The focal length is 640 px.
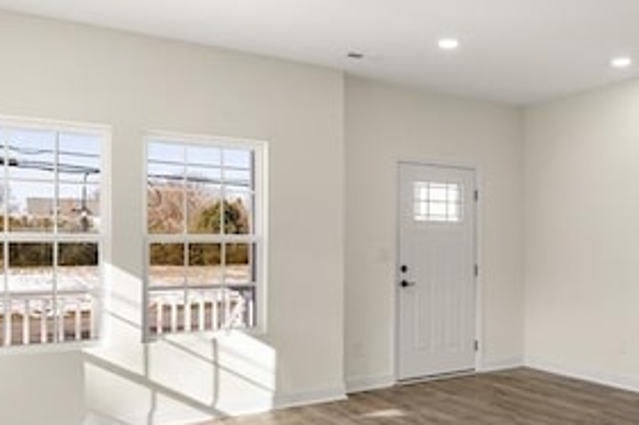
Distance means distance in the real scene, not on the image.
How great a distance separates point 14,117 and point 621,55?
431 cm

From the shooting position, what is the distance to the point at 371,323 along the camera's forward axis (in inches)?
231

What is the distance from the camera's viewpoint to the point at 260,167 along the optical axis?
17.5 feet

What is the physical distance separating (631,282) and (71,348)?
446cm

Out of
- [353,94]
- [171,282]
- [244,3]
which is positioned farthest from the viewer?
[353,94]

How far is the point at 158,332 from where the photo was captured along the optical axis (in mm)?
4900

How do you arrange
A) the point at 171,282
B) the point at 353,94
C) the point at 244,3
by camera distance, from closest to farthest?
the point at 244,3, the point at 171,282, the point at 353,94

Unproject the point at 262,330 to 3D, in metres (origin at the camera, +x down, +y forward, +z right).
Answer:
(0.95, 5.18, -0.41)

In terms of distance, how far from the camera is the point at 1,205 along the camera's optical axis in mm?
4601

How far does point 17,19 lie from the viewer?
4.62 meters

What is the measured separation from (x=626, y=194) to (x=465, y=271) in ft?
5.86

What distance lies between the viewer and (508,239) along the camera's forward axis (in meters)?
6.62

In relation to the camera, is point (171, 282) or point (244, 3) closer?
point (244, 3)

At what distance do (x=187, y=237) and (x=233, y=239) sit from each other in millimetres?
352

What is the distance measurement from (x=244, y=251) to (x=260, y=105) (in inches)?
45.3

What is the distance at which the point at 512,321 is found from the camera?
259 inches

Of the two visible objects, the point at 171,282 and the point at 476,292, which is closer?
the point at 171,282

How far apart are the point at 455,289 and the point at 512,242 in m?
0.89

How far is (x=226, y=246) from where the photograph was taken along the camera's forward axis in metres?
5.19

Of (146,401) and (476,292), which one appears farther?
(476,292)

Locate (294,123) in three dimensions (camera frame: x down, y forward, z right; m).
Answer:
(-0.70, 5.38, -0.16)

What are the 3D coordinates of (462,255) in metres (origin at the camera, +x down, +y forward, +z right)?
(0.45, 6.41, 1.49)

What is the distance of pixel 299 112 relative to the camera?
17.7ft
